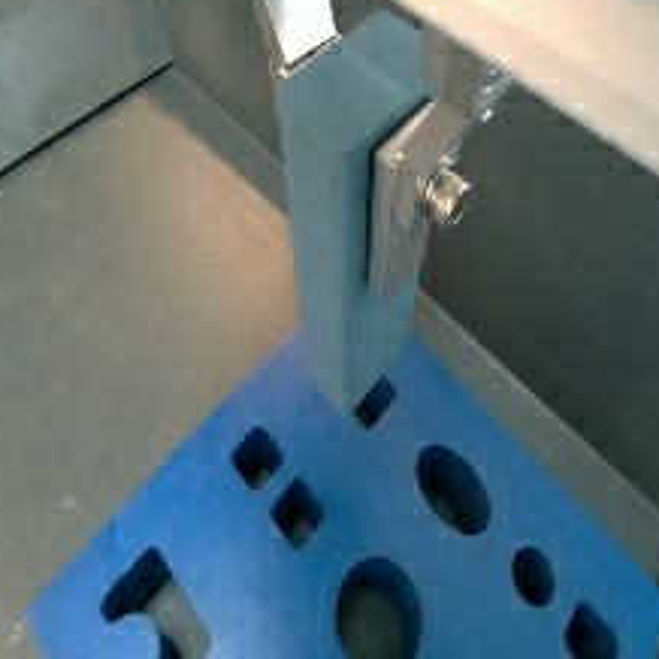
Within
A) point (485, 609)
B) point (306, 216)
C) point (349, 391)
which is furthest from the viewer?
point (485, 609)

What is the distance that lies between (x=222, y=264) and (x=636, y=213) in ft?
0.948

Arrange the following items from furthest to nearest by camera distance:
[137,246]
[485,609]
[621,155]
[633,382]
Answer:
[137,246]
[633,382]
[621,155]
[485,609]

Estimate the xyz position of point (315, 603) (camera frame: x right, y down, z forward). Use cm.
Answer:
(-0.7, 10.1, 23.3)

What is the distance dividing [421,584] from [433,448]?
0.060 metres

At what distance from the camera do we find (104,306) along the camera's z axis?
36.3cm

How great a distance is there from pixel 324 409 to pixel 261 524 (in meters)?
0.061

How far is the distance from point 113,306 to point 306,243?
0.270 m

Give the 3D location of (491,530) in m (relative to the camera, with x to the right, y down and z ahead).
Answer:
(0.087, 0.081, 0.252)

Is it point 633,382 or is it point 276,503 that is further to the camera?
point 633,382

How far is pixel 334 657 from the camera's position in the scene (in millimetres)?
223

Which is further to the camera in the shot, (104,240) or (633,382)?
(104,240)

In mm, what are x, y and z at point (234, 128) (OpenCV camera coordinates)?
(-93, -147, 458)

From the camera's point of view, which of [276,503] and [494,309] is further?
[494,309]

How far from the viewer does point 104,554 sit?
23.8 centimetres

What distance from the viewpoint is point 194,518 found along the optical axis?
0.248 metres

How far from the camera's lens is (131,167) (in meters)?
0.428

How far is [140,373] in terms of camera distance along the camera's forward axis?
33.9 centimetres

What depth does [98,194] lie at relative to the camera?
41.2cm

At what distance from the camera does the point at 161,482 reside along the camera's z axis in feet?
0.837

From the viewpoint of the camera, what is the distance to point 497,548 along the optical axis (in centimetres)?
24.8

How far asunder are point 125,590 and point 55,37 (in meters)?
0.390

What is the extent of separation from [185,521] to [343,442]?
0.090 metres
